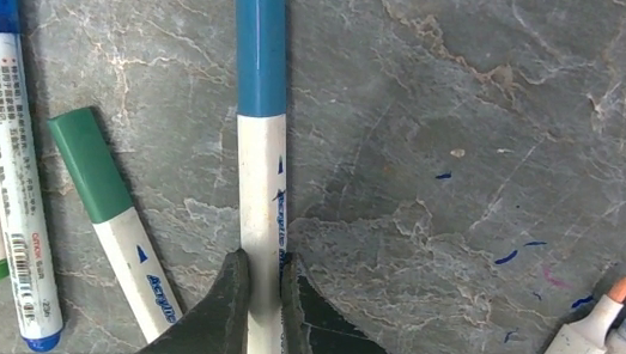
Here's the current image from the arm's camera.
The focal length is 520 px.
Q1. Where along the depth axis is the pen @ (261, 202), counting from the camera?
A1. Approx. 13.6 cm

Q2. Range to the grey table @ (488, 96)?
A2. Approx. 14.2 cm

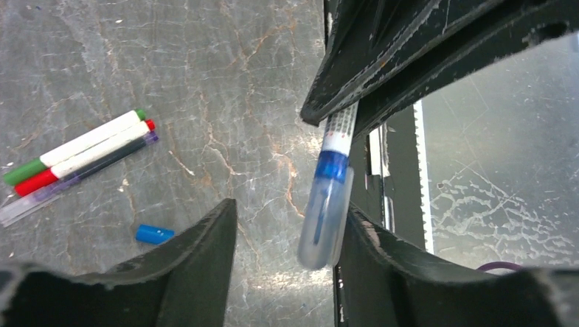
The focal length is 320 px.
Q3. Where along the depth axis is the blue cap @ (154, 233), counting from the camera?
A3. Approx. 28.3 cm

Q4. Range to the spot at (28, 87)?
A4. Approx. 28.3 cm

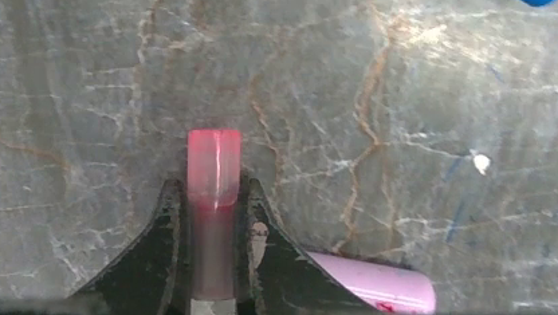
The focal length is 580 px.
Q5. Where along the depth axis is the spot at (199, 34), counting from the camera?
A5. Approx. 13.3 cm

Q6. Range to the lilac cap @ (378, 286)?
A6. Approx. 15.1 cm

